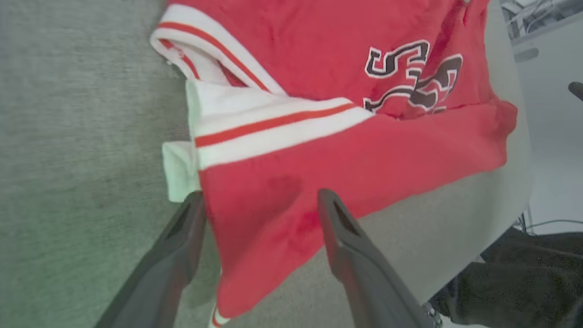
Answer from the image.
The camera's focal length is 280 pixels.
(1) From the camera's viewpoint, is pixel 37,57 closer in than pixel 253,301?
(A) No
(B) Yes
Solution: B
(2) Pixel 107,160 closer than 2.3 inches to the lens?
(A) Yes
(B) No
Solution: B
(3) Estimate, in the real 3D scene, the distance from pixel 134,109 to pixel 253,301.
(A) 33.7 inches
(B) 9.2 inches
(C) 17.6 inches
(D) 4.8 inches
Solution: D
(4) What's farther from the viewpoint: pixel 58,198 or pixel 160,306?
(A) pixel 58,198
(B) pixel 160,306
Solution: A
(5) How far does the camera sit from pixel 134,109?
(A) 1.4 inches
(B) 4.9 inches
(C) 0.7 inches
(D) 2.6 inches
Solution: B
